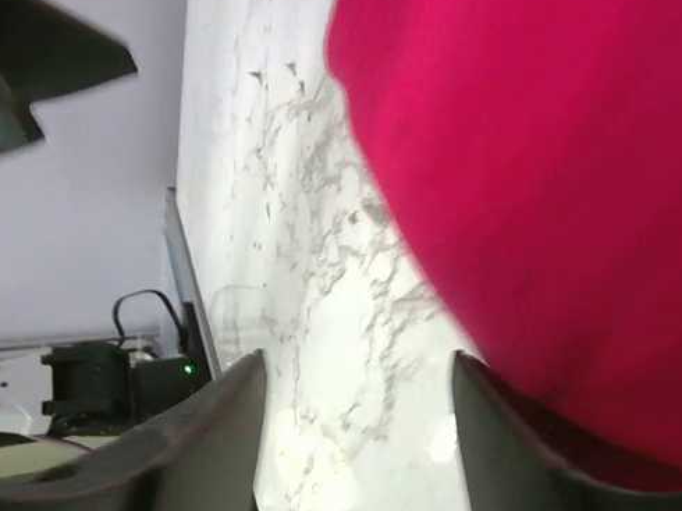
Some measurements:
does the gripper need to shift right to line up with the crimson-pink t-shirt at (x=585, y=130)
yes
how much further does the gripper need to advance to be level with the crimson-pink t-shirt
~2.3 centimeters
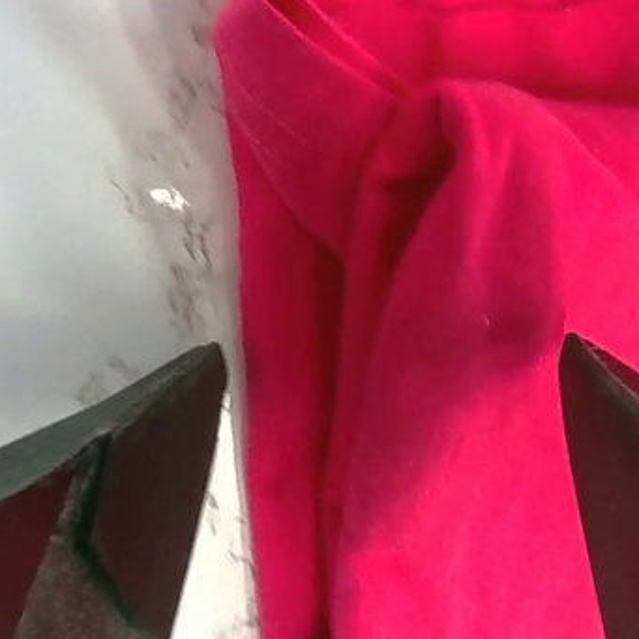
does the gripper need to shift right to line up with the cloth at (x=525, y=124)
yes
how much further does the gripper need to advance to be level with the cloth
~1.8 centimeters
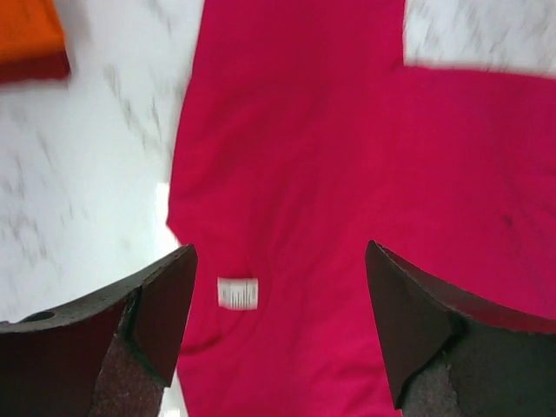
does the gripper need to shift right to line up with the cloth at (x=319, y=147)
yes
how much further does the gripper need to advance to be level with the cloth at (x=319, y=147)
~18.9 centimeters
